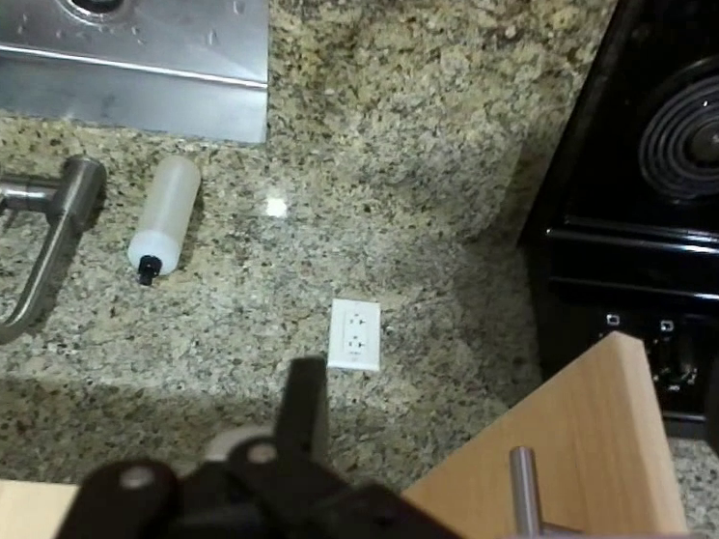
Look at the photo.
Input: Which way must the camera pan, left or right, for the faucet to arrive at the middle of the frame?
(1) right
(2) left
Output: (2) left
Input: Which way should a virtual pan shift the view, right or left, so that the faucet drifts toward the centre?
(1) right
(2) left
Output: (2) left
